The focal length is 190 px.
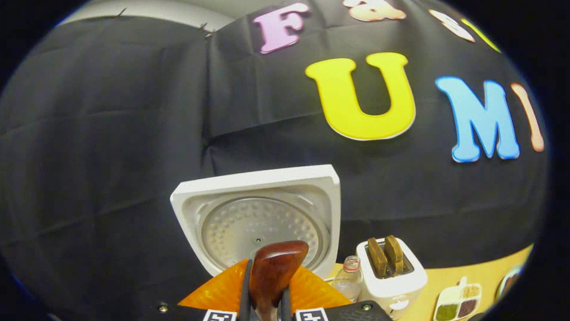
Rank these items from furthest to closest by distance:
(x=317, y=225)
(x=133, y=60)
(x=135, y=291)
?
(x=133, y=60) → (x=135, y=291) → (x=317, y=225)

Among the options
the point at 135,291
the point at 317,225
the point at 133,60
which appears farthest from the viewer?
the point at 133,60

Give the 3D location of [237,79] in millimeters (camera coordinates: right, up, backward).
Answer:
(-207, 433, -792)

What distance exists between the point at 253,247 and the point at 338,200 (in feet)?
0.474

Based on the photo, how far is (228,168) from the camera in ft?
2.526

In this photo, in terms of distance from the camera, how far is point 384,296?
19.7cm

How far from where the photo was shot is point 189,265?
0.738 m

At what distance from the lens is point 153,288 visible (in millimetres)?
633

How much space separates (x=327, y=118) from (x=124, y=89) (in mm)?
1037

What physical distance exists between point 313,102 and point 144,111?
33.98 inches

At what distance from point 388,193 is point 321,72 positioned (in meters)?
0.485

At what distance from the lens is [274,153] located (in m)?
0.702

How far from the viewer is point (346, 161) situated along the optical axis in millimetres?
569

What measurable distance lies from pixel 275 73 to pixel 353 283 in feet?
2.535

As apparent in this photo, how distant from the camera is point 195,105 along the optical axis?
83.3 centimetres

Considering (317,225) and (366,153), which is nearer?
(317,225)

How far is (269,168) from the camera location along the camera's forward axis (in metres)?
0.705

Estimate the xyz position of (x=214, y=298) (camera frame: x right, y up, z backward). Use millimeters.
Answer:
(-36, -83, -70)

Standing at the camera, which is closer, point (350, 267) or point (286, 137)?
point (350, 267)

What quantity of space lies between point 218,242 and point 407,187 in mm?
520

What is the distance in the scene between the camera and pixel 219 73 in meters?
0.831

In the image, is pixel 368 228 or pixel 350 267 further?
pixel 368 228

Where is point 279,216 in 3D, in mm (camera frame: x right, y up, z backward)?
(-6, -82, -238)
